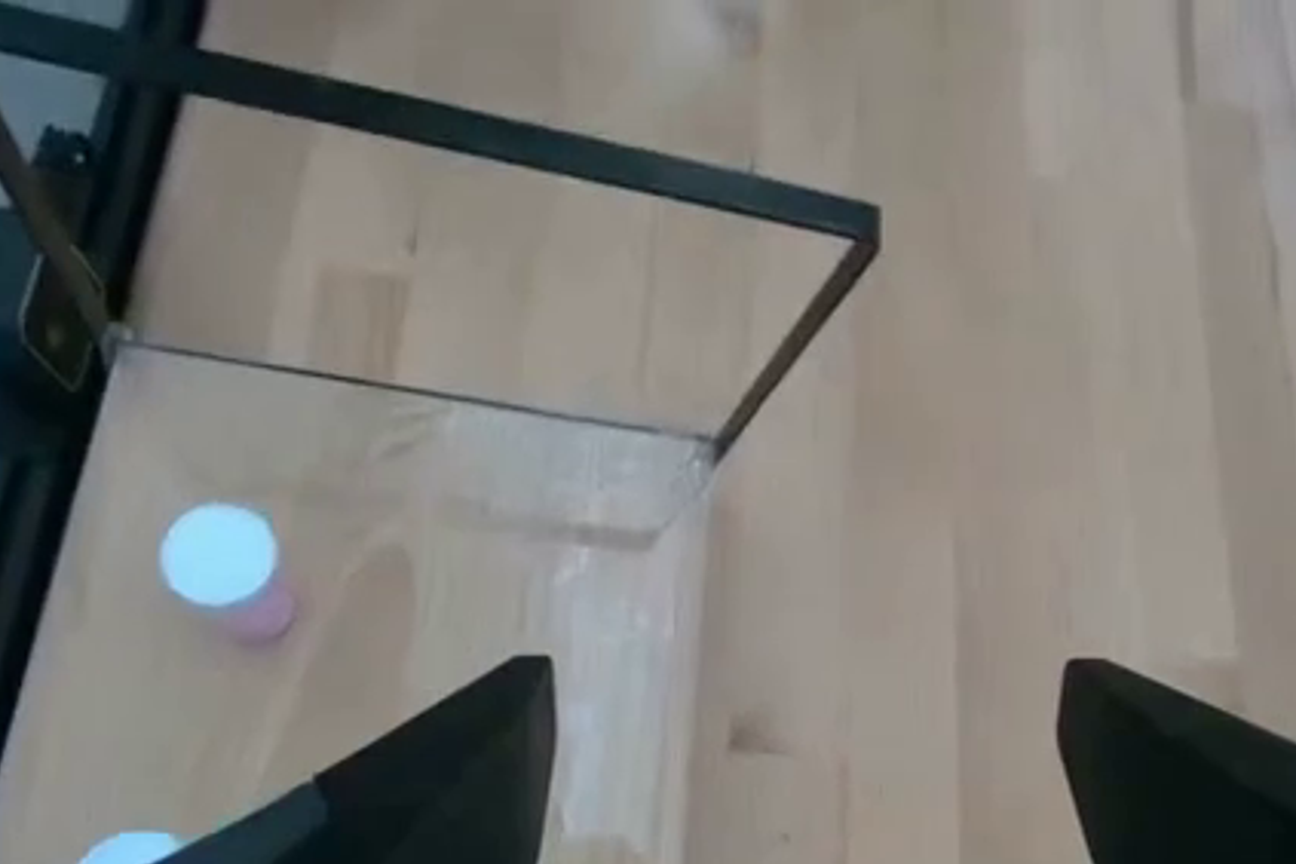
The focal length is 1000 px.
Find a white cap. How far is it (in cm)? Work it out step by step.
Location: (222, 546)
Opposite edges: (219, 504), (219, 608)
Span in the image = 608 − 504 = 104 px
Physical span ≈ 2.6 cm
Depth = focal length × physical span / span in the image = 1000 × 2.6 / 104 = 25.0 cm
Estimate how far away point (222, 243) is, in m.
0.38
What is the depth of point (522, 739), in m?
0.10
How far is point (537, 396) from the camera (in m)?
0.40
